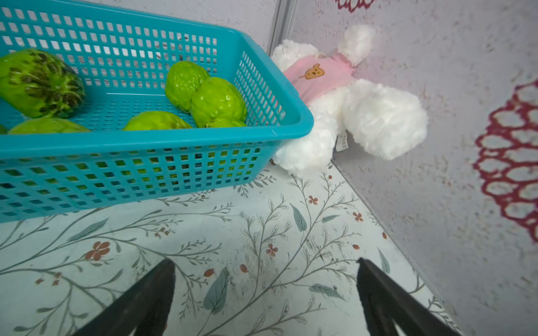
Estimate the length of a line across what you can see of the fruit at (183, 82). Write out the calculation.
Real size ≈ 6.9 cm
Edges: (172, 103), (195, 63)
Apparent size = √((195 - 172)² + (103 - 63)²) = 46 px
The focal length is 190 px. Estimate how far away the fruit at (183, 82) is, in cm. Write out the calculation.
Distance from the camera = focal length · real size / apparent size = 190 · 6.9 / 46 = 28.5 cm
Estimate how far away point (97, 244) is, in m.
0.165
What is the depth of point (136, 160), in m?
0.148
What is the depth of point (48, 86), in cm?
21.5
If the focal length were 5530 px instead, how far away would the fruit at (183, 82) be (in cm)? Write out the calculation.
Distance from the camera = focal length · real size / apparent size = 5530 · 6.9 / 46 = 829.5 cm
